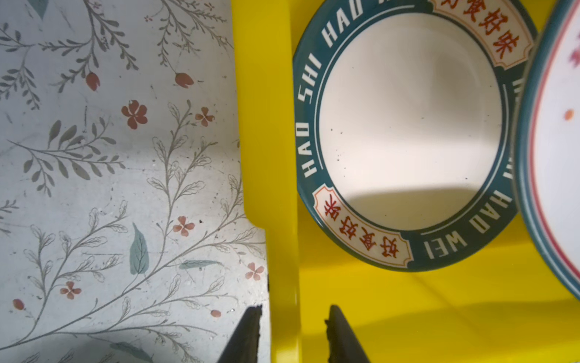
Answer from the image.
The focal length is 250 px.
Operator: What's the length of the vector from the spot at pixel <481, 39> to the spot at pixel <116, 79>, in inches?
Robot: Best guess: 10.2 inches.
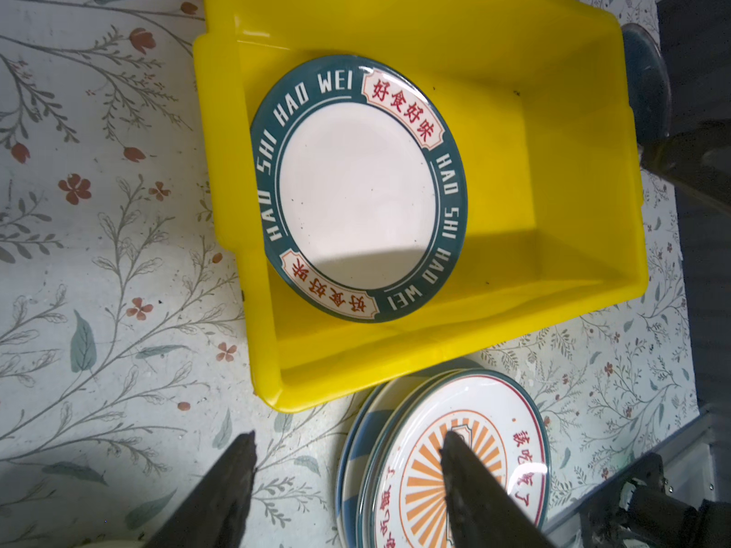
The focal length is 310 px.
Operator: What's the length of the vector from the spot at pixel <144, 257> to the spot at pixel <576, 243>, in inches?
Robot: Best guess: 15.9 inches.
